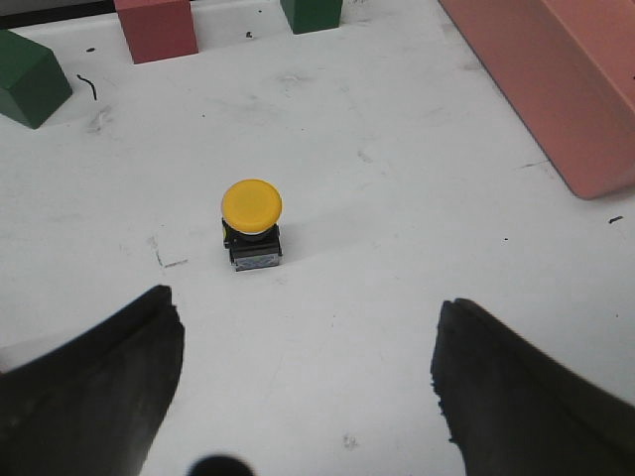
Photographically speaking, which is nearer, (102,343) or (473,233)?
(102,343)

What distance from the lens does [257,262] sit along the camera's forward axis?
34.8cm

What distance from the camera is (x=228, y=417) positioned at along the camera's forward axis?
31.1 cm

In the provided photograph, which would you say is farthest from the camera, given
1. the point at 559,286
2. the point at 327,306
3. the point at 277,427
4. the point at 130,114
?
the point at 130,114

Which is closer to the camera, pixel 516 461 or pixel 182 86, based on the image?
pixel 516 461

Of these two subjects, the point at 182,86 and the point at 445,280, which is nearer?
the point at 445,280

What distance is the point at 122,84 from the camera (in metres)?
0.429

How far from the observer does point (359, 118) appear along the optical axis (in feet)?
1.430

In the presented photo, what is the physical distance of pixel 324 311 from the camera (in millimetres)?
349

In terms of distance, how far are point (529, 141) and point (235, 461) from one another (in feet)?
1.152

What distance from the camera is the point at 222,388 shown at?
31.9 centimetres

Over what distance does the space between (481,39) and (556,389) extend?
0.452 meters

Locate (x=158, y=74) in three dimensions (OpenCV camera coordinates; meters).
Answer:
(-0.143, -0.126, 0.438)

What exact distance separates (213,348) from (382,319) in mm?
119

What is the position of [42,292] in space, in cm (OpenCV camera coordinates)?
(-19.0, 5.2, 33.8)

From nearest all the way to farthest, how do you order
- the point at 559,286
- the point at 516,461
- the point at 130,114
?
the point at 516,461 → the point at 559,286 → the point at 130,114

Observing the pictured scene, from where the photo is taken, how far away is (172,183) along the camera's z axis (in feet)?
1.272

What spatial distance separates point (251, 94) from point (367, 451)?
30.2cm

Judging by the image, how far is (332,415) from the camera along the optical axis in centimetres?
31.7

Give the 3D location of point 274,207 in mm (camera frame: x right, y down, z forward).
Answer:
(-27, -5, 303)

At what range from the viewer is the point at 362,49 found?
475mm

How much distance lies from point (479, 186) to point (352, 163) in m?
0.109

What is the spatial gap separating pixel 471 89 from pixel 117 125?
320 millimetres
